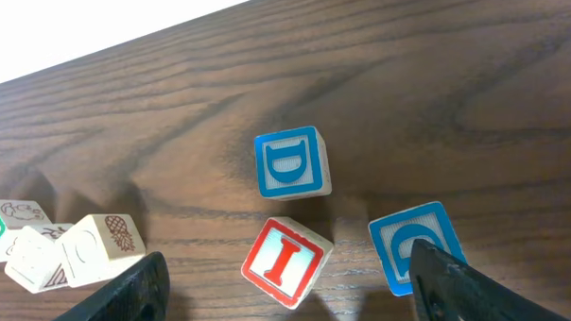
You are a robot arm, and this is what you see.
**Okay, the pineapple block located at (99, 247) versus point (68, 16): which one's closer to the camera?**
the pineapple block located at (99, 247)

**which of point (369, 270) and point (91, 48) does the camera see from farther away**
point (91, 48)

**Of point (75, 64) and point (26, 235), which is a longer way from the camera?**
point (75, 64)

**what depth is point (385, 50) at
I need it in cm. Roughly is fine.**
about 17 cm

